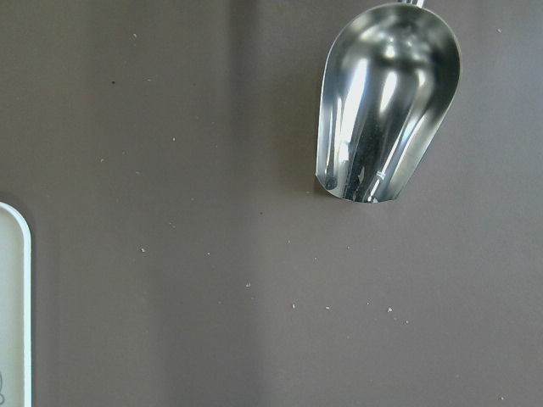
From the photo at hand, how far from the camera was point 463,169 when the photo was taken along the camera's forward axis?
32.2cm

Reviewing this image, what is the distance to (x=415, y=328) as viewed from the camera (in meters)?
0.330

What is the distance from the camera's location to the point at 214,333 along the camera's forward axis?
1.111ft

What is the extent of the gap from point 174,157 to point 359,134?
0.505ft

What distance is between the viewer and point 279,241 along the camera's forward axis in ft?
1.090

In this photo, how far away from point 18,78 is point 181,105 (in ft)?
0.476

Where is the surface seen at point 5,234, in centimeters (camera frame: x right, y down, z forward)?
(-23.2, 2.8, 34.0)

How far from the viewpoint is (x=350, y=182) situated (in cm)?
31.2

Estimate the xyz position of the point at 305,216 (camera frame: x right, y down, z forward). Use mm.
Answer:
(28, 12, 330)

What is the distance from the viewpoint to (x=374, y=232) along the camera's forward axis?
328 millimetres

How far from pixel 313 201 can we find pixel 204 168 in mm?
96

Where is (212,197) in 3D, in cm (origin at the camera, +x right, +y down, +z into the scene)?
(-5.1, -0.4, 33.3)

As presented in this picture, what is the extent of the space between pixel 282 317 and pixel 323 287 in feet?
0.145

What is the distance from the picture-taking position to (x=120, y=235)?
0.338 meters

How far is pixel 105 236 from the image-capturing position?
1.113ft

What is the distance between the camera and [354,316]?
332 millimetres

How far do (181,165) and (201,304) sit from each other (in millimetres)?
121

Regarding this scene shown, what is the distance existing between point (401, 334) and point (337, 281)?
2.75 inches
